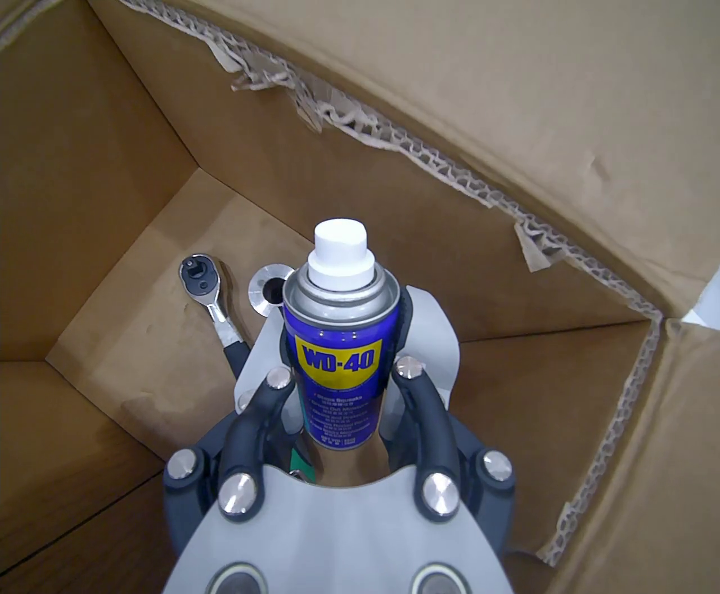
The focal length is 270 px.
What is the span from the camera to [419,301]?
3.94 inches

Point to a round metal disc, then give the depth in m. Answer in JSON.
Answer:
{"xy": [264, 292], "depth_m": 0.202}

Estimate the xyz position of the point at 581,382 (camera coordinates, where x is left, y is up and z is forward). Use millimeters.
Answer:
(-94, -32, 106)

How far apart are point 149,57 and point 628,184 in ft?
0.703

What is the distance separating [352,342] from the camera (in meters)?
0.085

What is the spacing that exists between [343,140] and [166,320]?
20.6 cm

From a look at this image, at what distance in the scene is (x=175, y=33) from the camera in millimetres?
99

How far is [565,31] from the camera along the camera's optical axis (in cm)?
7.2

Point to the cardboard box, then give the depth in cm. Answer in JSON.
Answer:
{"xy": [506, 140], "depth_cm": 7.9}

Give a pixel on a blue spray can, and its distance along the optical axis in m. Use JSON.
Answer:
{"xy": [337, 349], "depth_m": 0.087}

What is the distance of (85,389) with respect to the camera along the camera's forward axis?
21.3cm

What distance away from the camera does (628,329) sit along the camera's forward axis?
95mm

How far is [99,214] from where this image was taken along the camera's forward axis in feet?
0.623

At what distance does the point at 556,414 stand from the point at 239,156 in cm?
21.8

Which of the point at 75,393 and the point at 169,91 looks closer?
the point at 169,91

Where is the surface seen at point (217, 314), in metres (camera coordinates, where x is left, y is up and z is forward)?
(0.102, -0.010, 0.208)

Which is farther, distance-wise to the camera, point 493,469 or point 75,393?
point 75,393

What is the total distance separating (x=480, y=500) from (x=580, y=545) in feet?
0.176

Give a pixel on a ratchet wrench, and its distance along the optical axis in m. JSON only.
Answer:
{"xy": [209, 293], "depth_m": 0.206}

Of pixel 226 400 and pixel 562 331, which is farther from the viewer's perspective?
pixel 226 400

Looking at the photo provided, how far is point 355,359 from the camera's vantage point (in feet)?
0.295
